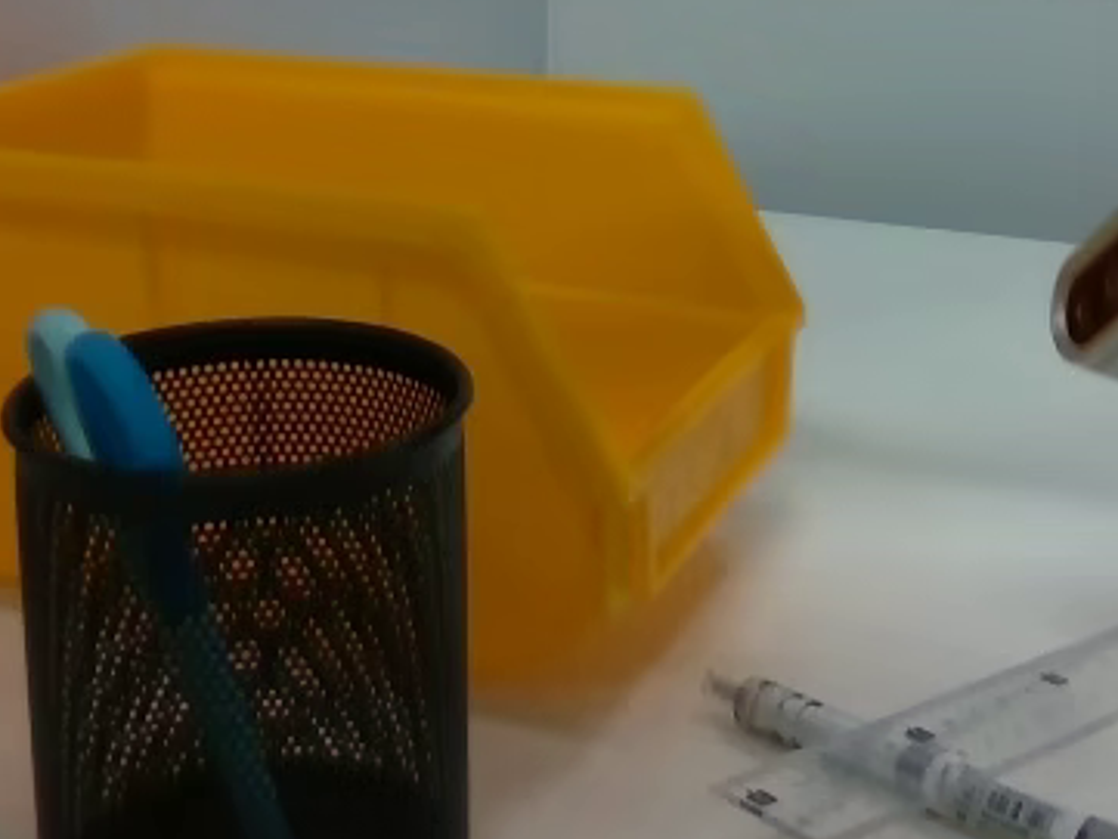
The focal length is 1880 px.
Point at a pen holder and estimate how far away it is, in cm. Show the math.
Location: (240, 648)
Edge pixels: (23, 603), (466, 608)
Span in pixels = √((466 - 23)² + (608 - 603)²) = 443 px
Physical span ≈ 7.6 cm
Distance = focal length · physical span / span in pixels = 1880 · 7.6 / 443 = 32.3 cm
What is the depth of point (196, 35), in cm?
65.4
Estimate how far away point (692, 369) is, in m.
0.52
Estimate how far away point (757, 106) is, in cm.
93.1
